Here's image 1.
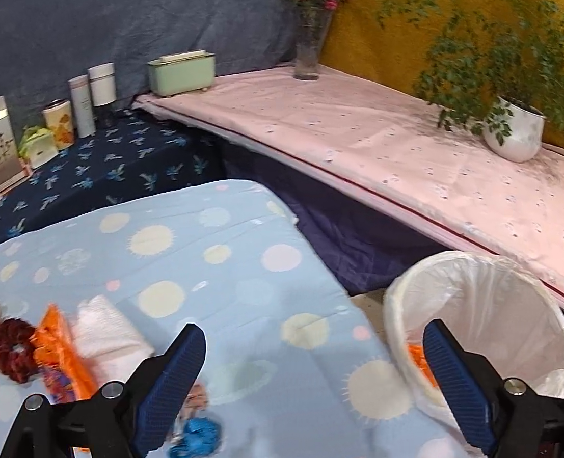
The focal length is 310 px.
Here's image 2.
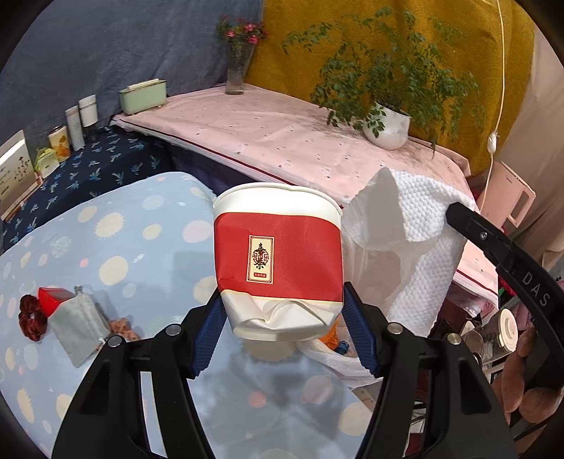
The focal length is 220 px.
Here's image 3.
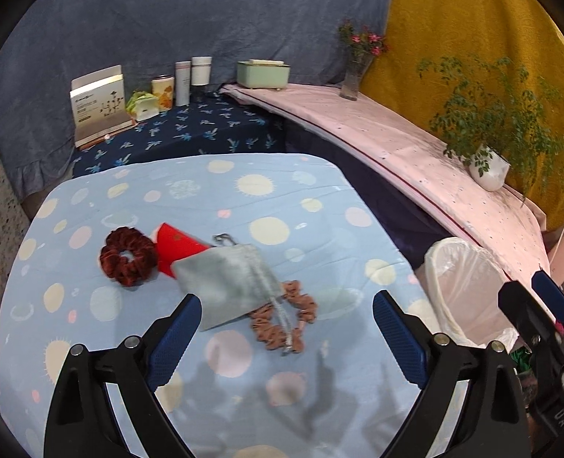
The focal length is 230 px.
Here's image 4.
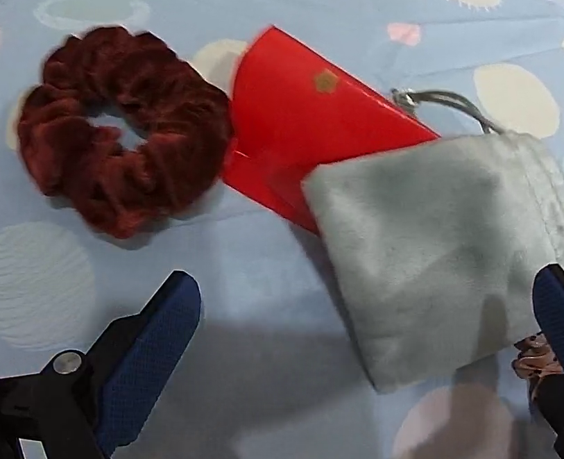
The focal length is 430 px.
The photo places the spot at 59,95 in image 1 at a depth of 70.4 cm.
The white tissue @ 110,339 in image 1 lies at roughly 21.9 cm from the camera.
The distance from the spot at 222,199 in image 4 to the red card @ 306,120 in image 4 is 4.3 cm.
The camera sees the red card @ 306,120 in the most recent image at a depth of 13.1 cm.
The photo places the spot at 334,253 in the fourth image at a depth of 12.8 cm.
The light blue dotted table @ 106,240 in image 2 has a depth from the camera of 27.6 cm.
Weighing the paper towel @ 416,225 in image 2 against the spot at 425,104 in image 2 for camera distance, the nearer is the paper towel @ 416,225 in image 2.
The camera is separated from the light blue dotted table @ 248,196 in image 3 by 35.3 cm.
